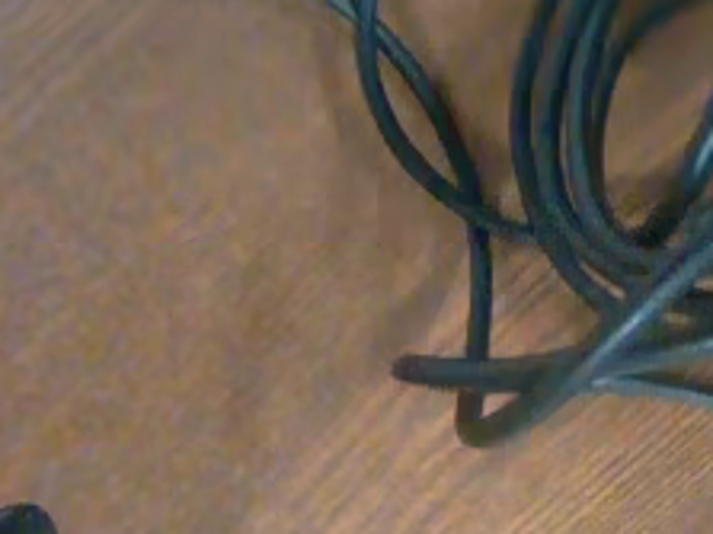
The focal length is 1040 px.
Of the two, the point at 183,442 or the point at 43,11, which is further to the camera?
the point at 43,11

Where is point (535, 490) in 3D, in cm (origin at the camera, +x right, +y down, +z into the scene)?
(4.5, 5.6, 26.0)

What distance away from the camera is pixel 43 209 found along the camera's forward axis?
0.326 meters

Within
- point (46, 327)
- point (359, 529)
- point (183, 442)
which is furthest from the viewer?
point (46, 327)

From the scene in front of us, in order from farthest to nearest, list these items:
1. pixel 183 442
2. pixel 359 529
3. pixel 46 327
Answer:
pixel 46 327, pixel 183 442, pixel 359 529

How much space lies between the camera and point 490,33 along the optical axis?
279 millimetres

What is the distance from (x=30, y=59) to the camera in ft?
1.096

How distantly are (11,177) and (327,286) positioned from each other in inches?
4.18

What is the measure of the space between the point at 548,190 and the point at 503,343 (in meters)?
0.045

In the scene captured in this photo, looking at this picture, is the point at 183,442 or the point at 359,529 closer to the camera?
the point at 359,529

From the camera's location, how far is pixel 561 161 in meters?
0.248

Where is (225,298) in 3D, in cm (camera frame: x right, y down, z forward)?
(-3.4, 0.8, 30.0)

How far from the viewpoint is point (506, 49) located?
27.6 centimetres

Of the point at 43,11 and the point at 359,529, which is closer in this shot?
the point at 359,529

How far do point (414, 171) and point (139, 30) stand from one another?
9.9cm

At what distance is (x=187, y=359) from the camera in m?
0.302

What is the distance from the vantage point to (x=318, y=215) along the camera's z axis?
29.2cm

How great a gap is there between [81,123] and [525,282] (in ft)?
0.467

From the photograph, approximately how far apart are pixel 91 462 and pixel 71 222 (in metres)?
0.068

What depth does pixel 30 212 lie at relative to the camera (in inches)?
12.88

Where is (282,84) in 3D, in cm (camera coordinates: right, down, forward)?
(-1.9, -5.2, 30.1)

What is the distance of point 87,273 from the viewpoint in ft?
1.040

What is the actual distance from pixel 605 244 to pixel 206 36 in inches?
5.65
